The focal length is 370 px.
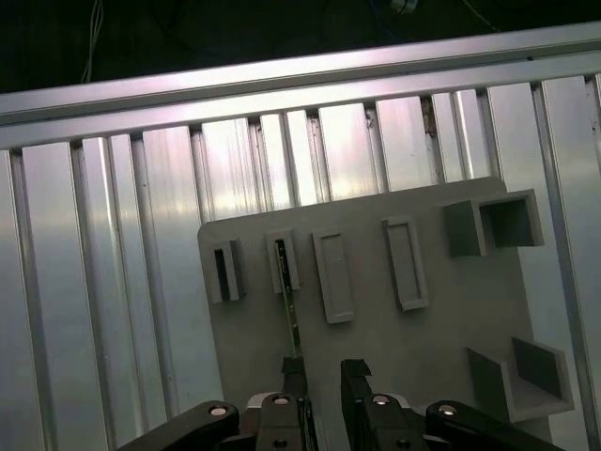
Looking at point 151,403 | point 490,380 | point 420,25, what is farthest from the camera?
point 420,25

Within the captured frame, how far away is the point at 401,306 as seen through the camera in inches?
9.12

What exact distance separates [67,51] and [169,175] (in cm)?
110.4

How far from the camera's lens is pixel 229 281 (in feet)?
0.716

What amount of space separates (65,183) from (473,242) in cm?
26.0

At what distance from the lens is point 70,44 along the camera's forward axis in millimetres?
1058

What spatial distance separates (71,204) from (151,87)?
0.094 meters

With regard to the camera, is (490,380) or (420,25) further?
(420,25)

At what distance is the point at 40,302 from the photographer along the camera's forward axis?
24.1 centimetres

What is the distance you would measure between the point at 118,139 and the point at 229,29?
38.44 inches

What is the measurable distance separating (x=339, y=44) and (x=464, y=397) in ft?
3.477

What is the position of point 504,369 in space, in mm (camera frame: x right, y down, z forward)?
(114, 77, 203)

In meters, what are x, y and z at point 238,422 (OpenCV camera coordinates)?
(-0.017, 0.054, 0.104)

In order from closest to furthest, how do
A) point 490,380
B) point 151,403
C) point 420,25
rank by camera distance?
point 490,380 → point 151,403 → point 420,25

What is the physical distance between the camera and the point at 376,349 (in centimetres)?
23.9

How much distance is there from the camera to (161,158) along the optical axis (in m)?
0.248

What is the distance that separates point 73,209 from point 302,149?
15.7cm

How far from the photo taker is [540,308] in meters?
0.251

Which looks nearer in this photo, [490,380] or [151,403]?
[490,380]

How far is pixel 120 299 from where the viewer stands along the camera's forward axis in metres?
0.243

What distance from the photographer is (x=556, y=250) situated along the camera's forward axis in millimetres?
254

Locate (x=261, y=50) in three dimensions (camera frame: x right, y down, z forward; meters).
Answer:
(-0.108, -0.521, 1.067)

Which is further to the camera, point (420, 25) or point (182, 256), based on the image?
point (420, 25)
